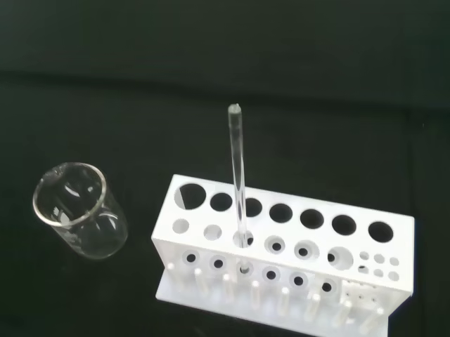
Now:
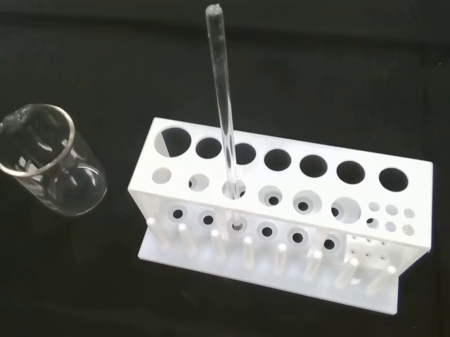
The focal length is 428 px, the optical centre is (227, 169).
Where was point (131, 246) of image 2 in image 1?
[149, 287]
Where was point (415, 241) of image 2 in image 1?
[399, 286]
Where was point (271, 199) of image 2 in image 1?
[274, 245]
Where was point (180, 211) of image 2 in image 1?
[193, 255]
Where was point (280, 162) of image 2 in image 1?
[283, 215]
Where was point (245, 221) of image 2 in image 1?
[252, 265]
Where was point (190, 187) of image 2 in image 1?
[205, 236]
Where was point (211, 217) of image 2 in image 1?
[221, 262]
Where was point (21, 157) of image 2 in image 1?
[55, 207]
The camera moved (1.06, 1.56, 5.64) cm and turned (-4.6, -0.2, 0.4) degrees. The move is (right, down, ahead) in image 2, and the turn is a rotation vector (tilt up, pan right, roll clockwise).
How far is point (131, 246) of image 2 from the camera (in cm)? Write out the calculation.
In image 1: (149, 287)
Lens distortion: small
With the camera's turn undone = (149, 287) rotated by (4.6, 0.2, -0.4) degrees = (153, 251)
Disparity in x = 153 - 131 = 22 px
Pixels from centre = 153 - 227 = -74 px
Depth = (focal length * move right - pixels from centre * move ahead) / disparity = (428 * 1.06 - (-74) * 5.64) / 22 = (453.68 - (-417.36)) / 22 = 871.04 / 22 = 39.6 cm
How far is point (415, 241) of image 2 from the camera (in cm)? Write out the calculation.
In image 1: (399, 286)
Lens distortion: small
With the camera's turn undone = (399, 286) rotated by (4.6, 0.2, -0.4) degrees = (398, 249)
Disparity in x = 398 - 415 = -17 px
Pixels from centre = 398 - 227 = 171 px
Depth = (focal length * move right - pixels from centre * move ahead) / disparity = (428 * 1.06 - 171 * 5.64) / (-17) = (453.68 - 964.44) / (-17) = -510.76 / (-17) = 30.0 cm
